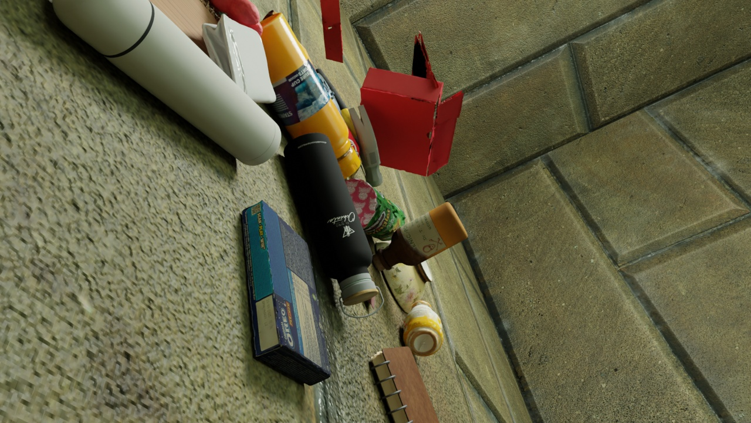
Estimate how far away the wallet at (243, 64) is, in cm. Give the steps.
Edge pixels: (202, 26), (275, 99)
Real span parallel to the image plane ≈ 10.8 cm
Span in the image = sqrt((275 - 202)^2 + (99 - 26)^2) = 103 px
Focal length ≈ 540 px
Distance = focal length * real span / span in the image = 540 * 10.8 / 103 = 56.6 cm
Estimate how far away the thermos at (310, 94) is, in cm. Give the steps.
Edge pixels: (261, 20), (355, 173)
Real span parallel to the image plane ≈ 24.4 cm
Span in the image = sqrt((355 - 261)^2 + (173 - 20)^2) = 180 px
Distance = focal length * real span / span in the image = 540 * 24.4 / 180 = 73.2 cm
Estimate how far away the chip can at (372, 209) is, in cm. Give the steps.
Edge pixels: (345, 180), (401, 226)
Real span parallel to the image plane ≈ 11.5 cm
Span in the image = sqrt((401 - 345)^2 + (226 - 180)^2) = 72 px
Distance = focal length * real span / span in the image = 540 * 11.5 / 72 = 86.2 cm
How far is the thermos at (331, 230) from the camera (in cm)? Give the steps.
Edge pixels: (300, 135), (363, 302)
Real span parallel to the image plane ≈ 21.4 cm
Span in the image = sqrt((363 - 300)^2 + (302 - 135)^2) = 178 px
Distance = focal length * real span / span in the image = 540 * 21.4 / 178 = 64.9 cm
